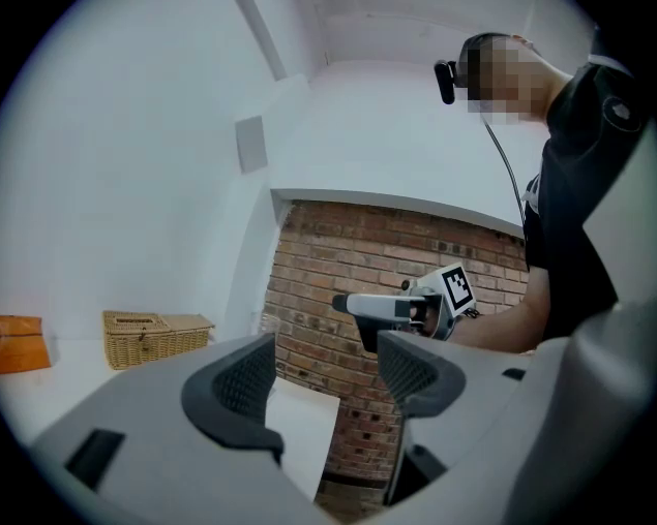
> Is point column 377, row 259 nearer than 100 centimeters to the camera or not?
Yes
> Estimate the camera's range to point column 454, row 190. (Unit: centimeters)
45.0 centimeters
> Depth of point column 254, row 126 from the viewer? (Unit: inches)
18.3 inches
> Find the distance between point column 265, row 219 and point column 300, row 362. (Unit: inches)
24.6 inches
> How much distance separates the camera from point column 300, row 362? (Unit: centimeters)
58.7 centimeters
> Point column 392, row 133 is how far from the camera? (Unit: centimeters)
53.9 centimeters
